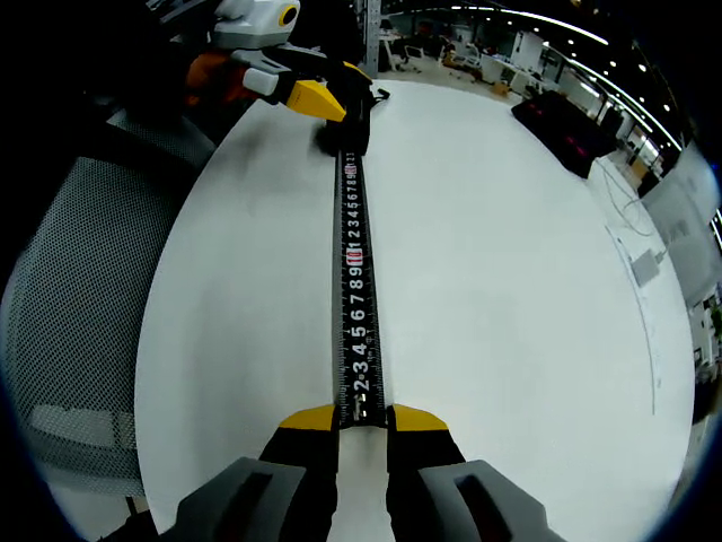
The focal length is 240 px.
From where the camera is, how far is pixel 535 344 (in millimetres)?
140

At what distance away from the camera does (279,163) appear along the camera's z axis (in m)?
0.226

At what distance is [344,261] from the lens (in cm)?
15.0

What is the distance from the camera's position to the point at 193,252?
173 millimetres

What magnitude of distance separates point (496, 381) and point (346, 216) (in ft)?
0.514

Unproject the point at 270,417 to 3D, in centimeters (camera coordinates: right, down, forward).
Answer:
(-5.5, 7.7, 12.0)

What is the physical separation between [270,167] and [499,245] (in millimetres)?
240

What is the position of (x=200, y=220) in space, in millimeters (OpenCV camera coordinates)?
(-161, -67, 190)

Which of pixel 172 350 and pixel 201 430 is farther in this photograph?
pixel 172 350

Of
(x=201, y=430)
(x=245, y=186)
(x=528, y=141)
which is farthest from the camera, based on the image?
(x=528, y=141)

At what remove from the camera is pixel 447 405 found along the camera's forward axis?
0.124m

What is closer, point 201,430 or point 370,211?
point 201,430

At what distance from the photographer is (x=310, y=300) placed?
0.153m

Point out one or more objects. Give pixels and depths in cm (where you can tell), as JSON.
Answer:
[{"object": "mesh chair", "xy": [79, 374]}, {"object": "blade", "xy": [355, 260], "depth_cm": 15.2}]

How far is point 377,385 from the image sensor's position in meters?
0.112

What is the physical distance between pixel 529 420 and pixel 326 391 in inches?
5.52

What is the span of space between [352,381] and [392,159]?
0.211 meters

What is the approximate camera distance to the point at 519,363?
134mm
